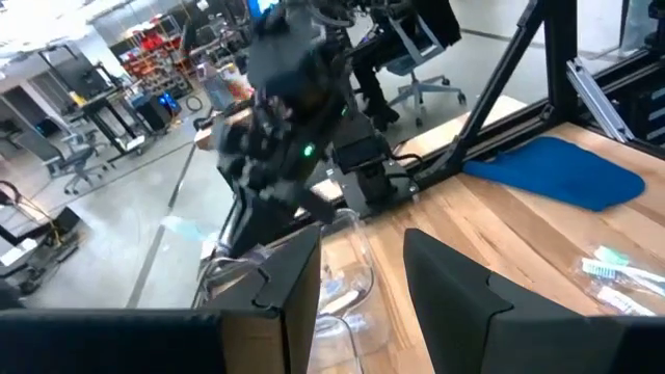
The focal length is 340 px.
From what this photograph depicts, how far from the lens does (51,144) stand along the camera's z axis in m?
4.780

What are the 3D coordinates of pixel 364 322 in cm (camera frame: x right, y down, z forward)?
(3.9, 17.5, 44.2)

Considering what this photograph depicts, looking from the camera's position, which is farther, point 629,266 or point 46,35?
point 46,35

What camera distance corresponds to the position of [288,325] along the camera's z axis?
6.1 cm

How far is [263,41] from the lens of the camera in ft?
1.009

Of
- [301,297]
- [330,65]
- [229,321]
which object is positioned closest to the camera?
[229,321]

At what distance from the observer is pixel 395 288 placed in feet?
1.562

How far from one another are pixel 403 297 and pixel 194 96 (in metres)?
5.779

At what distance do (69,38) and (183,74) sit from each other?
1483 mm

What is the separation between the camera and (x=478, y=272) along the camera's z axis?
7.4cm

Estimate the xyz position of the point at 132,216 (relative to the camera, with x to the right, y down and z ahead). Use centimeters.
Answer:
(-212.6, 27.9, 351.0)

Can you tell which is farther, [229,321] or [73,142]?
[73,142]

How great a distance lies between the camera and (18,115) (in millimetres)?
4620

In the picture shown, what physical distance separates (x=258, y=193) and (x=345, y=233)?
31.8 cm

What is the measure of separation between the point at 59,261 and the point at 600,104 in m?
4.328

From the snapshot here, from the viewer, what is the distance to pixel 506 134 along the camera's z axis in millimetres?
626

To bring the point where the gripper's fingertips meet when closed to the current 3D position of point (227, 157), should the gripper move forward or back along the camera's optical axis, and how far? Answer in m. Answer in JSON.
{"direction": "forward", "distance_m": 0.205}

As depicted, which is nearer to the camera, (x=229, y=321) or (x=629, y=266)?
(x=229, y=321)

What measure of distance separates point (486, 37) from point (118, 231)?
166.93 inches

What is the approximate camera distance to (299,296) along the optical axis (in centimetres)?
7.0

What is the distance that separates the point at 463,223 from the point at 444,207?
0.178ft

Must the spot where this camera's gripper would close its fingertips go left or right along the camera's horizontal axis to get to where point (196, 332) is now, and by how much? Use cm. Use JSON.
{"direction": "left", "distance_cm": 2.4}

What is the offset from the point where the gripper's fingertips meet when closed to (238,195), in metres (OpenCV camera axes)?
(-0.105, -0.013, 0.221)

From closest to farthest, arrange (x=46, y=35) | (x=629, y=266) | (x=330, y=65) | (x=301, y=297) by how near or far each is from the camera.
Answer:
(x=301, y=297) → (x=330, y=65) → (x=629, y=266) → (x=46, y=35)

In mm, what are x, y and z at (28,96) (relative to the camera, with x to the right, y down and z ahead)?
(-4271, -1310, 4642)

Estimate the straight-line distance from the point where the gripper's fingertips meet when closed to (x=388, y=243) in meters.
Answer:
0.453

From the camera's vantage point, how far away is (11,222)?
11.911ft
